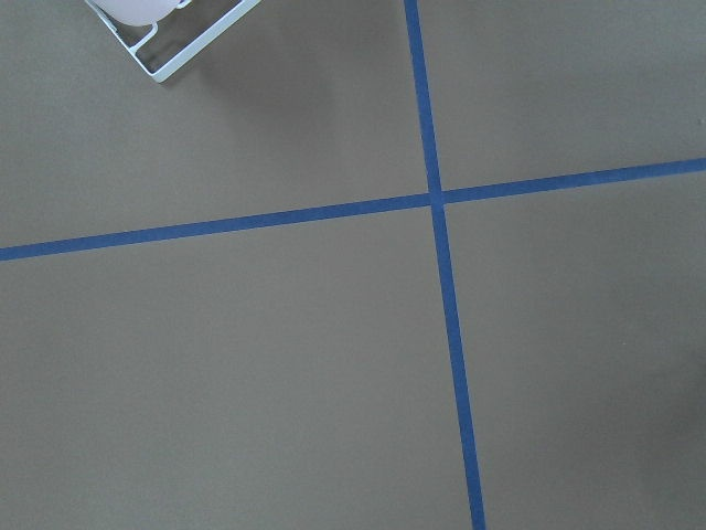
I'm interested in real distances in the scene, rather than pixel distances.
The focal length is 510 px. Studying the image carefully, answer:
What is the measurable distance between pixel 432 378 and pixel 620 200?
0.646ft

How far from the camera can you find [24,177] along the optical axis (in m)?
0.413

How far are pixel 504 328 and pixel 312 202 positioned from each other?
17.7cm

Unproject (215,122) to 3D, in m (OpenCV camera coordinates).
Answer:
(-0.109, -0.116, 0.407)

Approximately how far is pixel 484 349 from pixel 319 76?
248mm

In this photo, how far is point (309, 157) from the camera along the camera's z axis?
0.403 metres

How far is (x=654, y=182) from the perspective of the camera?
15.34 inches

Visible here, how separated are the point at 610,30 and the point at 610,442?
1.033 feet

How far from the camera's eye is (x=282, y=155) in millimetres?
404

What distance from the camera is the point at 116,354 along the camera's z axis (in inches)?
15.94

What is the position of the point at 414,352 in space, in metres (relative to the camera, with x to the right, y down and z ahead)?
(0.047, 0.065, 0.395)

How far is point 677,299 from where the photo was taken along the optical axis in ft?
1.268

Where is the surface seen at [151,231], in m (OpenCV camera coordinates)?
(-0.160, -0.029, 0.407)

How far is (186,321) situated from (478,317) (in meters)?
0.227

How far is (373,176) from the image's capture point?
15.75 inches

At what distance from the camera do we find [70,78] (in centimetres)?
41.3

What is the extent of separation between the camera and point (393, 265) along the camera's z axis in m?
0.397

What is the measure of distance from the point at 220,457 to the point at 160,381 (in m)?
0.075
